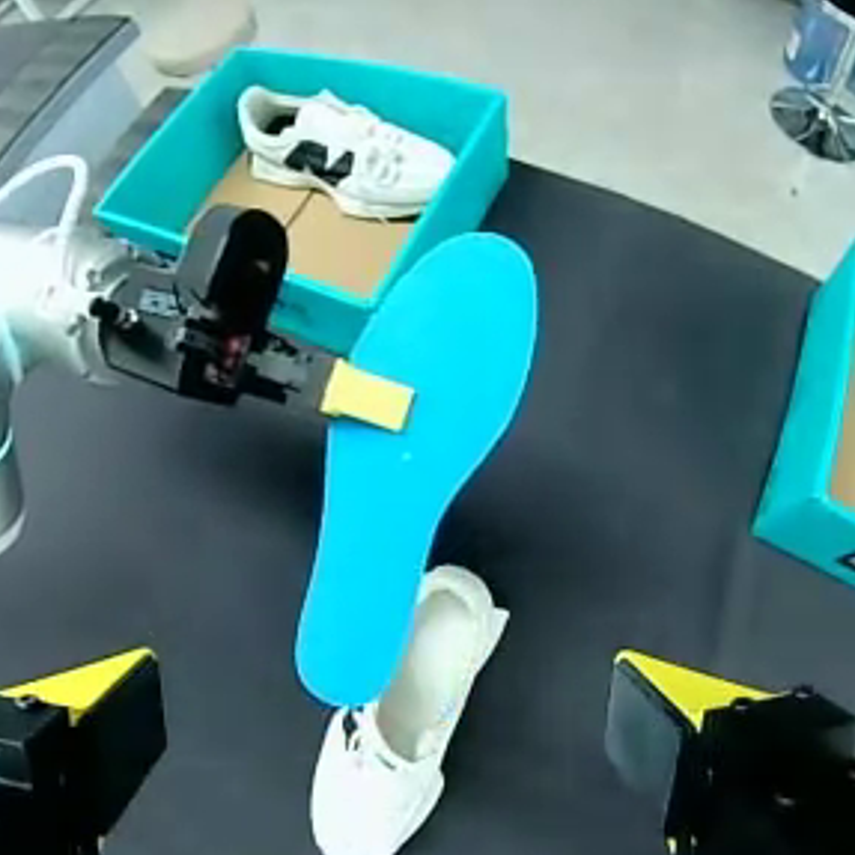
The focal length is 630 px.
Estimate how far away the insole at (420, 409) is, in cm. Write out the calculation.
Real size ≈ 25.4 cm
Edges: (300, 675), (499, 235)
Size in the image = √((499 - 300)² + (675 - 235)²) = 483 px
Distance = focal length × real size / size in the image = 630 × 25.4 / 483 = 33.1 cm
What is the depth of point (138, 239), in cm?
62.5
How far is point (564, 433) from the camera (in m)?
0.595
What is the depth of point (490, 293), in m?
0.305
